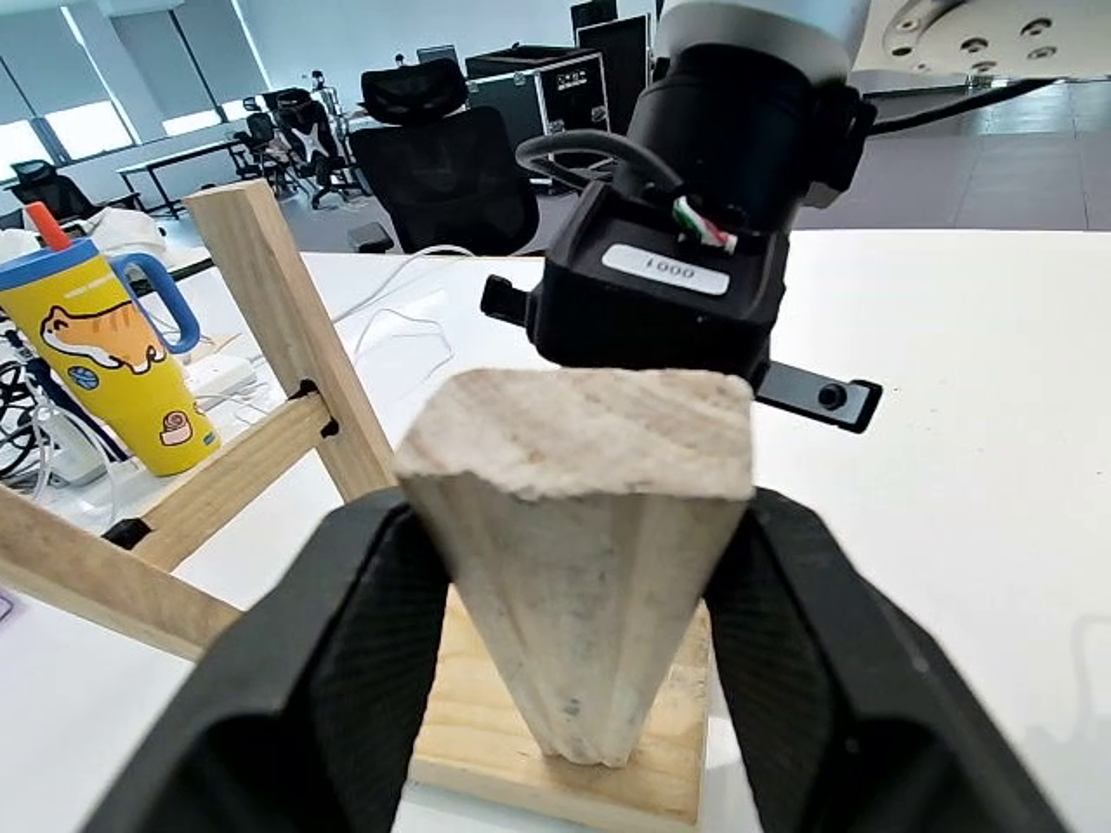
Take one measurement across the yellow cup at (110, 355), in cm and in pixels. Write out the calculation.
True span ≈ 13.5 cm
Edges: (70, 388), (181, 297)
Span in pixels = √((181 − 70)² + (388 − 297)²) = 144 px
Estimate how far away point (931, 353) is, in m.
0.437
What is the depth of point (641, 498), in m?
0.064
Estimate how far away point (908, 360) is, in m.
0.436
